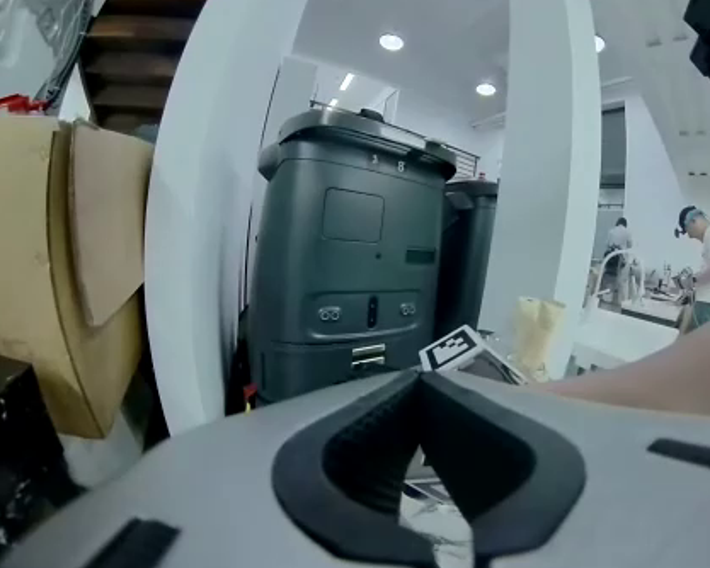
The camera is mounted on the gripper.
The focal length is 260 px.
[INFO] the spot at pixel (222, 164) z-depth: 59.8 centimetres.
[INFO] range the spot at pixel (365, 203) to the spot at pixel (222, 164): 37.9 centimetres.
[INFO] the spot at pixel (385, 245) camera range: 66.1 centimetres.
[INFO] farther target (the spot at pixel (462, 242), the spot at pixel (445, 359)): The spot at pixel (462, 242).
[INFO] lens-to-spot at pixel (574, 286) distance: 52.6 centimetres.
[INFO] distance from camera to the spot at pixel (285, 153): 57.9 centimetres.
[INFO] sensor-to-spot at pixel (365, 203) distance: 61.4 centimetres.
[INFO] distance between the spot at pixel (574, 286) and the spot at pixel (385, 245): 52.9 centimetres.
